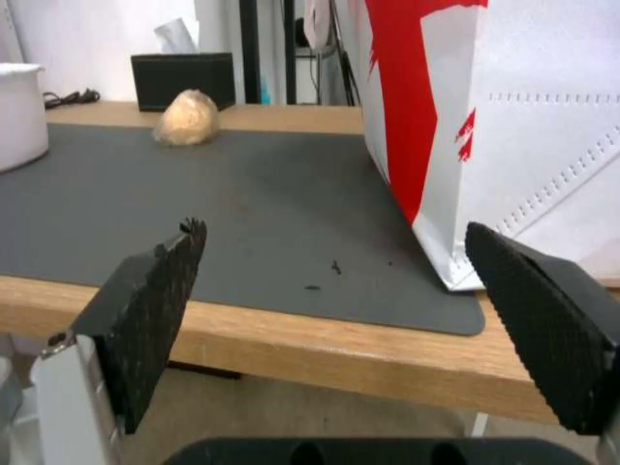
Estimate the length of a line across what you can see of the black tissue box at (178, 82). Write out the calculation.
Actual span ~ 22.6 cm
Edge pixels: (135, 83), (233, 81)
Span in pixels = sqrt((233 - 135)**2 + (83 - 81)**2) = 98 px
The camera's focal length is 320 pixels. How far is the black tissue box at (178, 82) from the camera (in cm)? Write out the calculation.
Depth = focal length * actual span / span in pixels = 320 * 22.6 / 98 = 73.8 cm
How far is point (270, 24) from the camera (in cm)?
134.2
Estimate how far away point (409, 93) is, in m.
0.21
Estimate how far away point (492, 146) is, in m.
0.19
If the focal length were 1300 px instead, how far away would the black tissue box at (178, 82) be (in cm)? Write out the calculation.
Depth = focal length * actual span / span in pixels = 1300 * 22.6 / 98 = 299.8 cm
